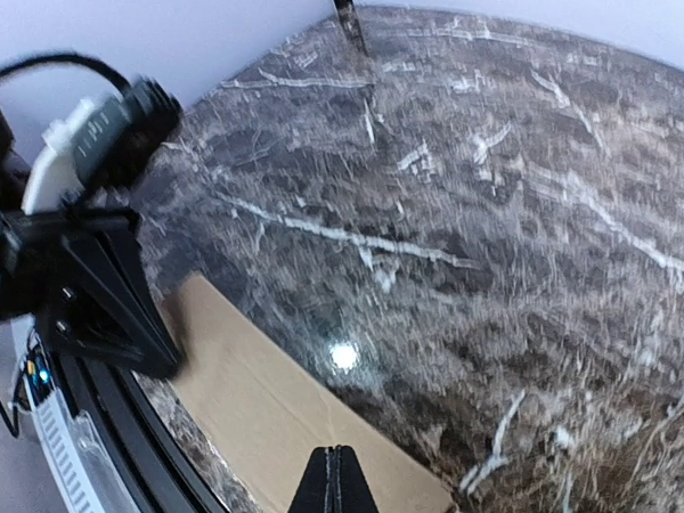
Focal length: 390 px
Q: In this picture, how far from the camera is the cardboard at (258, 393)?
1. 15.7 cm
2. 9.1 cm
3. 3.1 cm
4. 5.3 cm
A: 1.
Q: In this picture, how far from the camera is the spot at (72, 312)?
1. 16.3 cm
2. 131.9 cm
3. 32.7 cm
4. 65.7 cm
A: 1.
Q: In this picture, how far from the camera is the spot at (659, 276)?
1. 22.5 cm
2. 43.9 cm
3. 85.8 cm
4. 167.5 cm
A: 1.
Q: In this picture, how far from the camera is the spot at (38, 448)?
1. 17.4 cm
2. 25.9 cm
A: 2.
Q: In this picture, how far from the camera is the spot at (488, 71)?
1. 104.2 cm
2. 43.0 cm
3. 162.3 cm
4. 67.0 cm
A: 2.
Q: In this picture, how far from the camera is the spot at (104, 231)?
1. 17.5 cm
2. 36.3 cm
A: 1.
